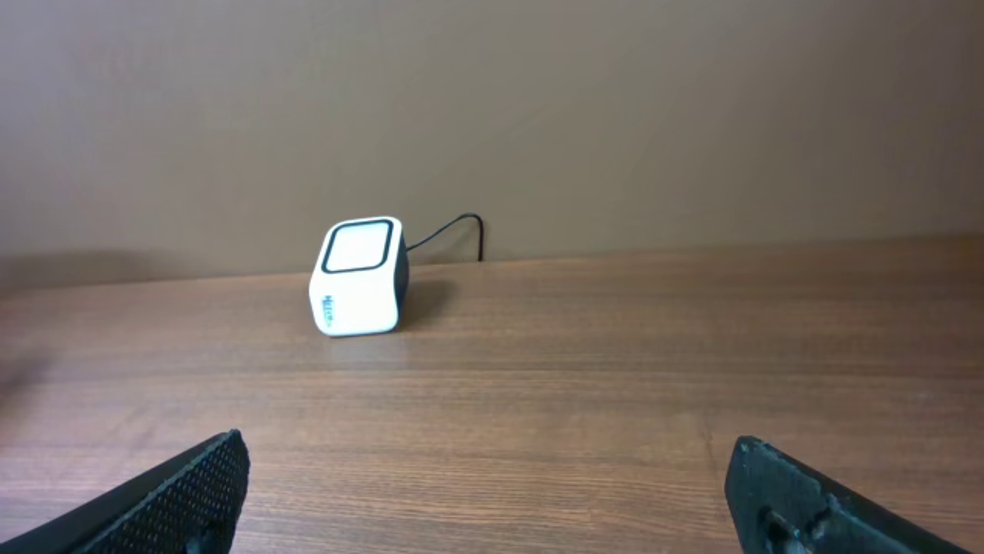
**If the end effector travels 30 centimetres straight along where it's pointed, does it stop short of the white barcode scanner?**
yep

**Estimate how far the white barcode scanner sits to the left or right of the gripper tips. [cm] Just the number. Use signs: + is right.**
-12.9

